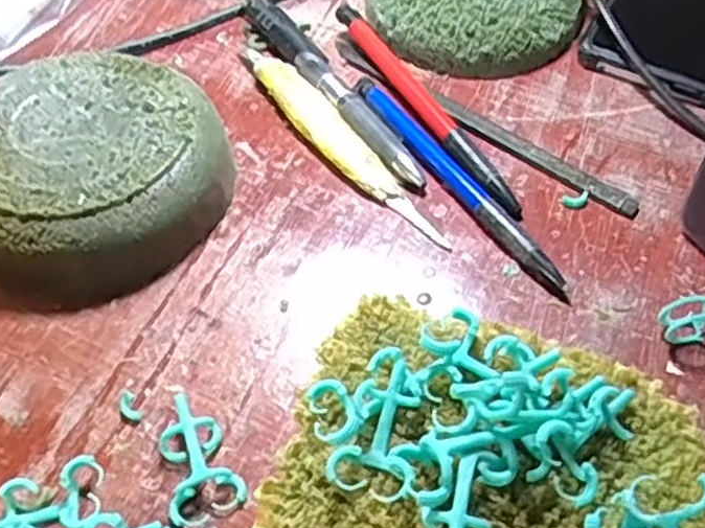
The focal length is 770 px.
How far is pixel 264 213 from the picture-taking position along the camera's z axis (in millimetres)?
326

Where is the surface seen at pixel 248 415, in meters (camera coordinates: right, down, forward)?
(-0.036, 0.053, 0.273)

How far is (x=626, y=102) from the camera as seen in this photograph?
0.36 metres

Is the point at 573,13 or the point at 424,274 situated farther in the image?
the point at 573,13

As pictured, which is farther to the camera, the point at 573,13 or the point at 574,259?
the point at 573,13

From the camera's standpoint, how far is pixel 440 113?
346mm

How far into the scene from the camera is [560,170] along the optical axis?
32.9 cm

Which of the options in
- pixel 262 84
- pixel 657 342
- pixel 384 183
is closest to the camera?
pixel 657 342

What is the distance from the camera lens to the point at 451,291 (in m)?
0.30

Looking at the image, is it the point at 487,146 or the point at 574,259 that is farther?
the point at 487,146

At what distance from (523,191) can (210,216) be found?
5.12 inches

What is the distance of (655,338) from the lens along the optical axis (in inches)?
10.99

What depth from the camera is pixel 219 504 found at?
253 mm

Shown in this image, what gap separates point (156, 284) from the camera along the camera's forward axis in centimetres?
30.9

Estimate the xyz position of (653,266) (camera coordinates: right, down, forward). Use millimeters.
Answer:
(121, 1, 299)

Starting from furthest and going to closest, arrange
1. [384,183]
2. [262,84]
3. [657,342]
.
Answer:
[262,84] > [384,183] > [657,342]

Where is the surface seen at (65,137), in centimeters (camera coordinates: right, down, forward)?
(-10.7, -4.8, 30.6)

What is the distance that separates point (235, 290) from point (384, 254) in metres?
0.06

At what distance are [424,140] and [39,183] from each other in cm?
15.2

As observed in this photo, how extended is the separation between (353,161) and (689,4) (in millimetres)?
206

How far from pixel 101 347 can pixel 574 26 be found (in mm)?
265

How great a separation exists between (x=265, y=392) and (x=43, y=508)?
7.7cm

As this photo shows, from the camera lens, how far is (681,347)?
0.28 meters
